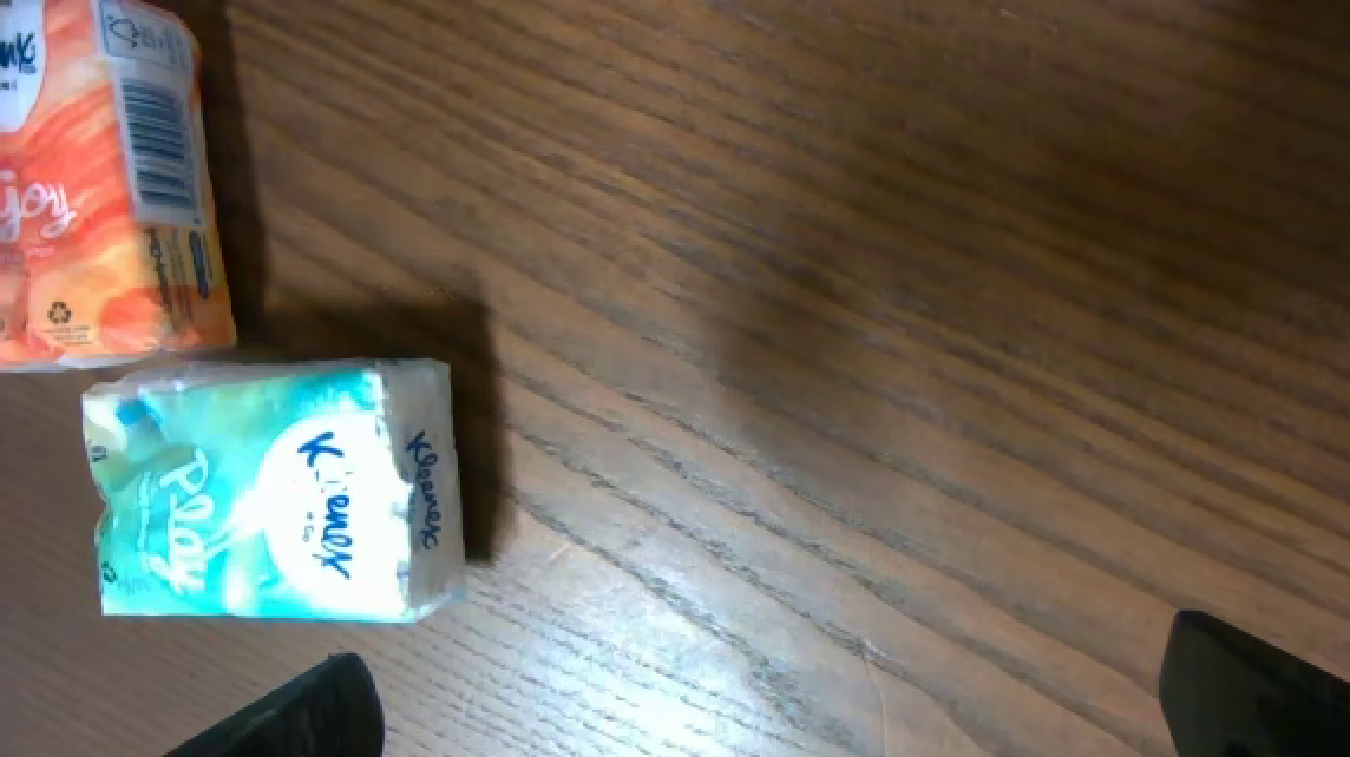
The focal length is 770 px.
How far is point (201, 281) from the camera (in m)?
0.166
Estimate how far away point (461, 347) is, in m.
0.172
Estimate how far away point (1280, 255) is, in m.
0.142
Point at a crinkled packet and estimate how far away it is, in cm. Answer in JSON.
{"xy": [112, 272], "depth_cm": 15.4}
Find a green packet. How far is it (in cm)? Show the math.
Location: (274, 468)
Opposite edges: (105, 500), (459, 488)
Size in the image = √((459 - 105)² + (500 - 488)²) = 354 px
Real size ≈ 7.0 cm
Depth = focal length · real size / size in the image = 770 · 7.0 / 354 = 15.2 cm
